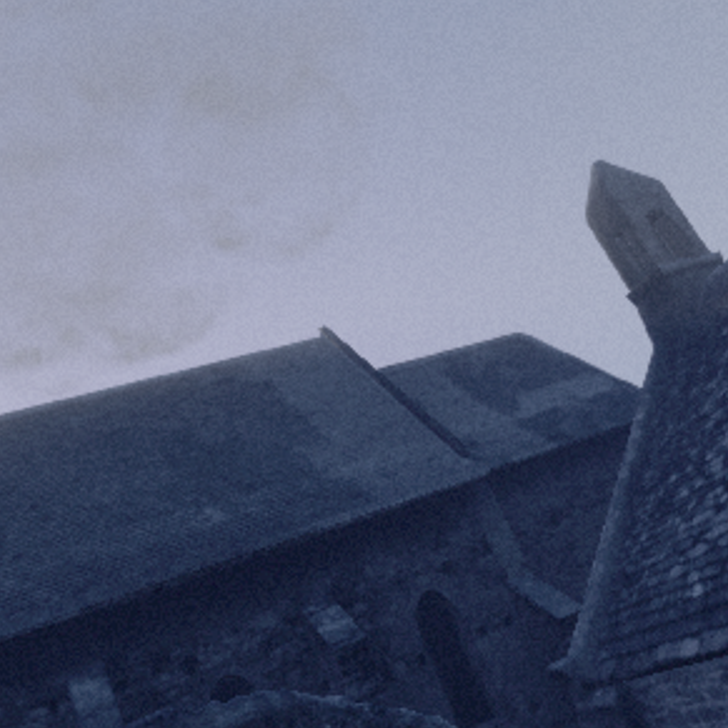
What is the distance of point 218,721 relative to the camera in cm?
1005

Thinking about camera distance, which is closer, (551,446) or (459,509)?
(459,509)

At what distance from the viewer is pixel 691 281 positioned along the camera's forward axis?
60.0ft

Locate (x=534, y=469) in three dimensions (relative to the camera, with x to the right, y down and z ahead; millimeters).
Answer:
(3910, 2427, 18907)

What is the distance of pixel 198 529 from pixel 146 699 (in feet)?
10.8

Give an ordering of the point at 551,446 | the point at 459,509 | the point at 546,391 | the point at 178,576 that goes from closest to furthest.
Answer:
the point at 178,576
the point at 459,509
the point at 551,446
the point at 546,391

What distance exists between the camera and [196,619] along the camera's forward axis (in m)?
14.8

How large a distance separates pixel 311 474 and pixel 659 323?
8.65m

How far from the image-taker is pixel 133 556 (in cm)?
1535

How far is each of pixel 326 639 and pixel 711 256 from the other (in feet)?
40.5

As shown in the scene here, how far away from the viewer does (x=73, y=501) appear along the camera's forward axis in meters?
16.8

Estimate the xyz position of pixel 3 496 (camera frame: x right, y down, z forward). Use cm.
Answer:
(-772, 283, 1693)

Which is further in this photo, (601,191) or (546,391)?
(546,391)

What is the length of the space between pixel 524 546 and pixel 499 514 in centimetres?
95

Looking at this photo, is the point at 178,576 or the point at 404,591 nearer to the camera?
the point at 178,576

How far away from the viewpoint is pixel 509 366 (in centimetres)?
2321

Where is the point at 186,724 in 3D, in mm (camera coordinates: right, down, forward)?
(-2208, 4426, 9967)

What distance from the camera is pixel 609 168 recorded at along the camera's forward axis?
20.0 metres

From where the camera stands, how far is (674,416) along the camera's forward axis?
53.8ft

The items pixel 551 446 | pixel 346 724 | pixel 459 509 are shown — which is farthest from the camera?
pixel 551 446

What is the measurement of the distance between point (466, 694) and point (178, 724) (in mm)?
7675

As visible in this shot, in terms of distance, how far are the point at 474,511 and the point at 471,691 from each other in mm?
3563

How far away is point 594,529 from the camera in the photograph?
18.6m
